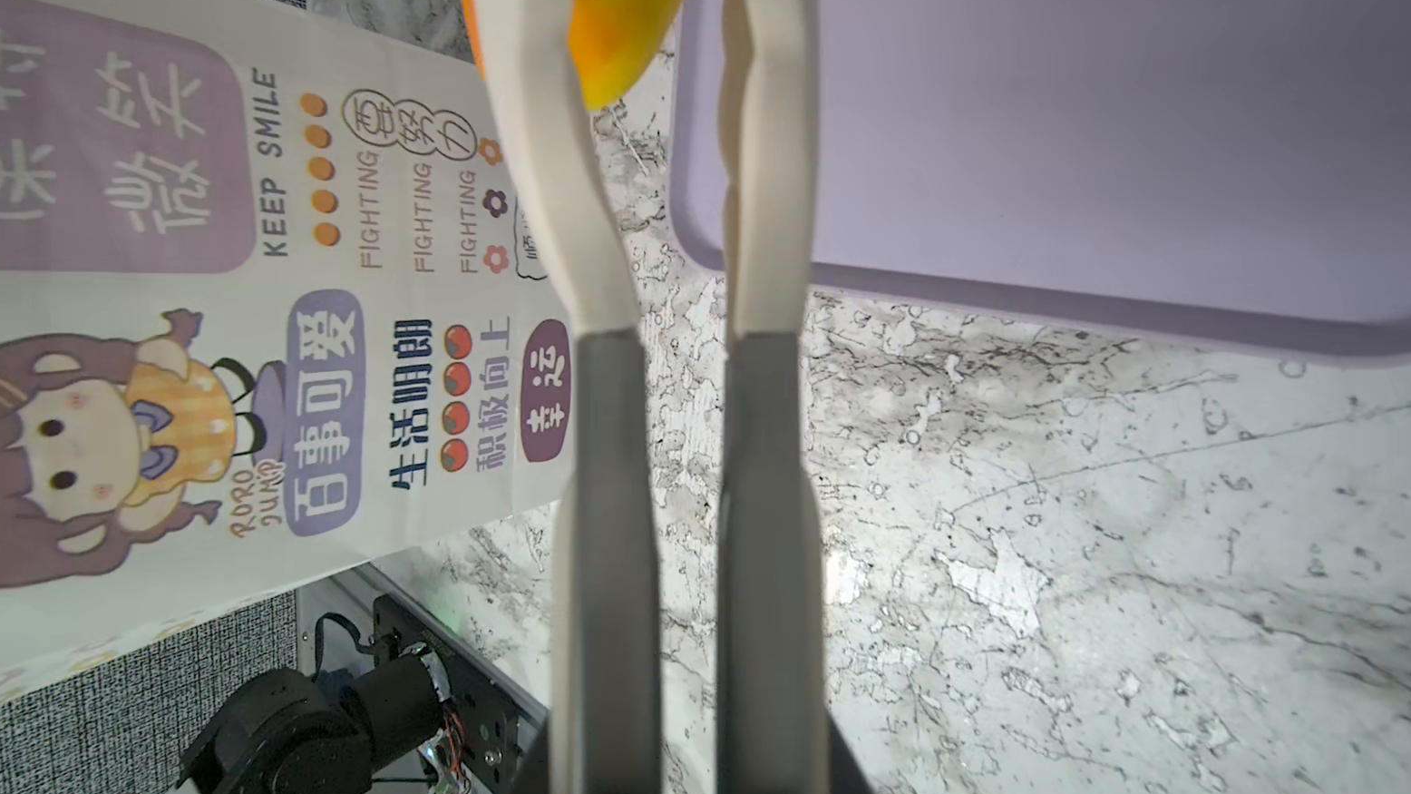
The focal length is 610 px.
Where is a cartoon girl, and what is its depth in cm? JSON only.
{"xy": [24, 464], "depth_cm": 17.4}
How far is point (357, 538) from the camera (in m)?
0.261
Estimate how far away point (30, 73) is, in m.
0.165
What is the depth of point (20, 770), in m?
0.544
